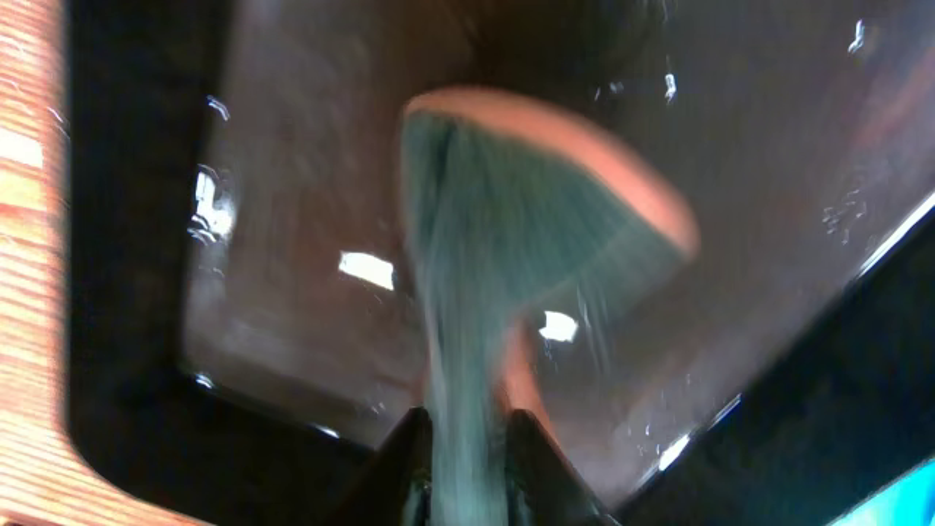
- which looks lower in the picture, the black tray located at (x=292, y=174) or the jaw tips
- The jaw tips.
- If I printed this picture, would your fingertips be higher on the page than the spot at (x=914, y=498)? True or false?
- True.
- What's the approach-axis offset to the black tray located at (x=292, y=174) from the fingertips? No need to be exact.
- 5 cm.
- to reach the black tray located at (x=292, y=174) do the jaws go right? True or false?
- False.
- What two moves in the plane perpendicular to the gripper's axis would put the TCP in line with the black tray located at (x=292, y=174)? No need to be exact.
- Left 5 cm; up 4 cm.
